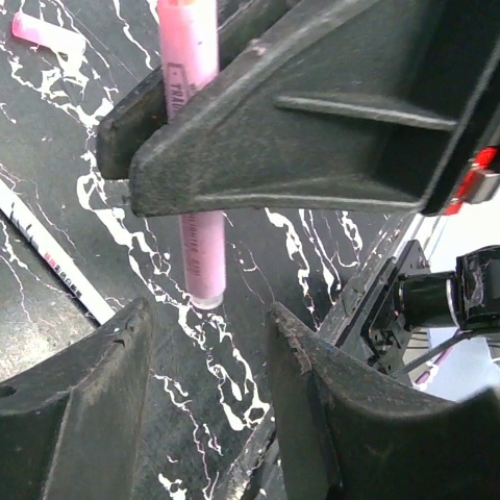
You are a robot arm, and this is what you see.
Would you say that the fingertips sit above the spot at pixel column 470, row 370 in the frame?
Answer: Yes
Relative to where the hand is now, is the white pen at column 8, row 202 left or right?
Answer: Left
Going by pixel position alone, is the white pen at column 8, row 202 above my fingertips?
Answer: Yes
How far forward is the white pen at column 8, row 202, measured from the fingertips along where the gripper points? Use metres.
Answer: Approx. 0.080 metres
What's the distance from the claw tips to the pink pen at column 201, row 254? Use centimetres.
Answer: Approx. 4.0 centimetres
